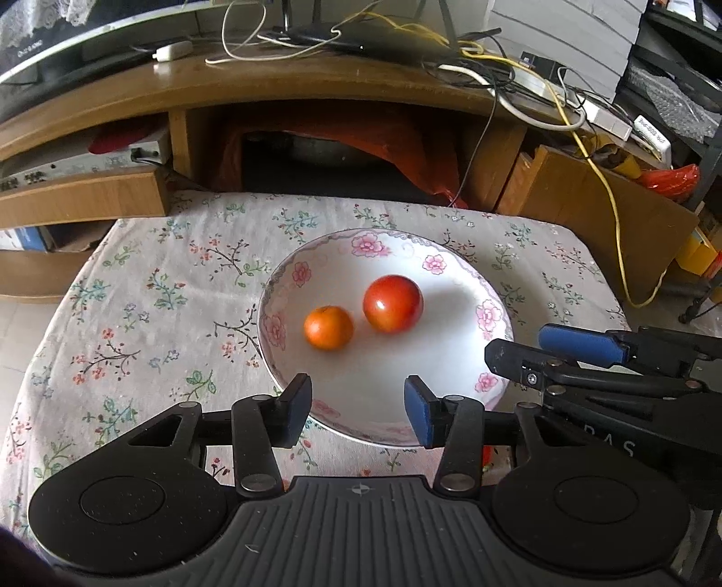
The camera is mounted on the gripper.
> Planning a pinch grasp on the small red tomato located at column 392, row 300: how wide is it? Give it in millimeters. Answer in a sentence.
The real width of the small red tomato located at column 392, row 300 is roughly 44 mm.
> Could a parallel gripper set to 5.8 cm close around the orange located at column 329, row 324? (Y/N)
Y.
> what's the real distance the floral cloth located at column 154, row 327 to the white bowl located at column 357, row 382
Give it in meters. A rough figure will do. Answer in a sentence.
distance from the floral cloth located at column 154, row 327 to the white bowl located at column 357, row 382 is roughly 0.17 m
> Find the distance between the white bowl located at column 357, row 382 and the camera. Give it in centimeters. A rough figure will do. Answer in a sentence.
Measured from the camera, the white bowl located at column 357, row 382 is 23 cm away.
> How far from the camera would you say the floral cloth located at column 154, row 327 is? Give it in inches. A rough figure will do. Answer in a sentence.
Along the camera's viewing axis, the floral cloth located at column 154, row 327 is 9 in out.
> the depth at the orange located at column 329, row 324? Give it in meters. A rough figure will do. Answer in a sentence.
The camera is separated from the orange located at column 329, row 324 by 0.22 m.
